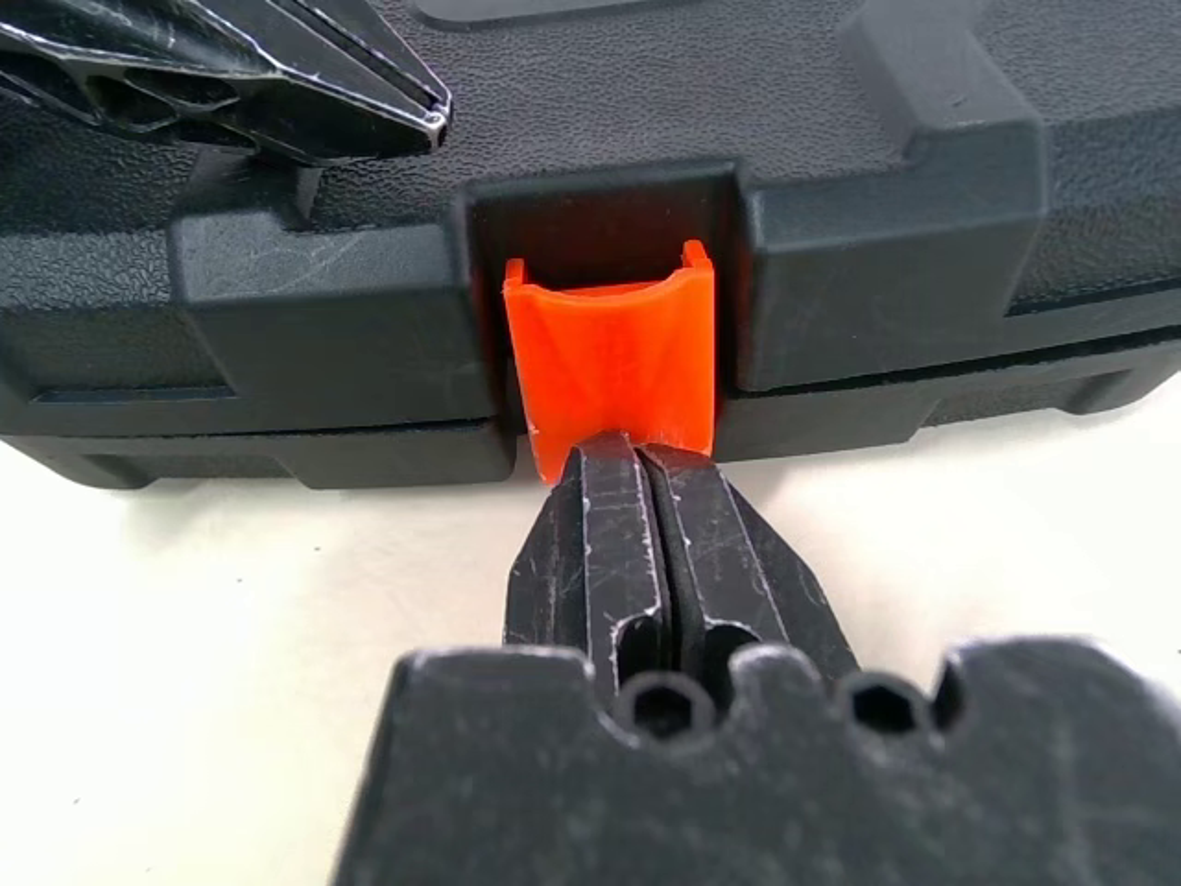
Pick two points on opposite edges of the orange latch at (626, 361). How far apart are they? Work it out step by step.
True size ≈ 2.5 cm
Edge pixels: (519, 372), (712, 353)
Size in the image = sqrt((712 - 519)^2 + (372 - 353)^2) = 194 px
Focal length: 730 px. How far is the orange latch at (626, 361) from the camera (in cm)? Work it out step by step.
Distance = focal length * true size / size in the image = 730 * 2.5 / 194 = 9.4 cm
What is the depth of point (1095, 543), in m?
0.127
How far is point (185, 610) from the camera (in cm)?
13.6
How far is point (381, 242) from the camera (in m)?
0.089
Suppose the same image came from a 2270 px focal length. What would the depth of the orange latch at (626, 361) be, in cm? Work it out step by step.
Distance = focal length * true size / size in the image = 2270 * 2.5 / 194 = 29.3 cm
